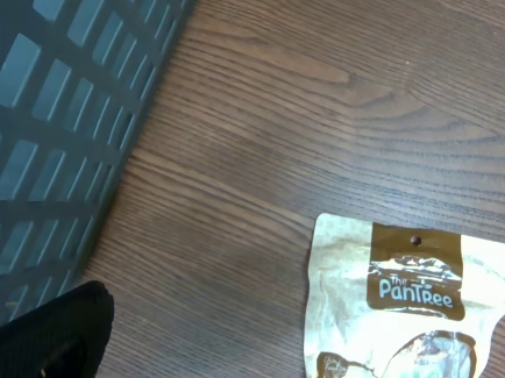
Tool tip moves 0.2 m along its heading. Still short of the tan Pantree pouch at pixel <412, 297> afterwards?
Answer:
No
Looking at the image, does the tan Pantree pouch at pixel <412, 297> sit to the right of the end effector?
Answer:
Yes
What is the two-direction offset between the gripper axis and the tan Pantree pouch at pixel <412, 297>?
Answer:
Right by 0.078 m; down by 0.132 m
